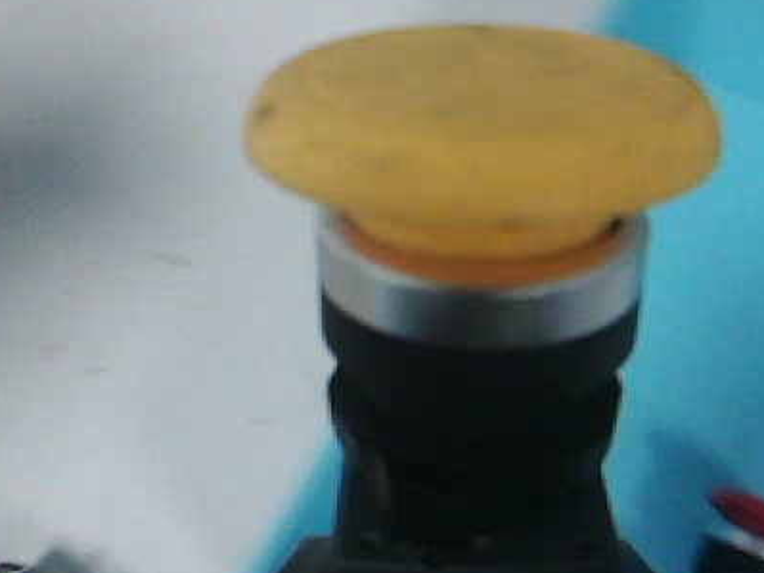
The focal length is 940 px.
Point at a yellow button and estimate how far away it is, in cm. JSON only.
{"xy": [464, 142], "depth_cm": 7.6}
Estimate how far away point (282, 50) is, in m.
0.418
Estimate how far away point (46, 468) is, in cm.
35.5
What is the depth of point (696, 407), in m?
0.373
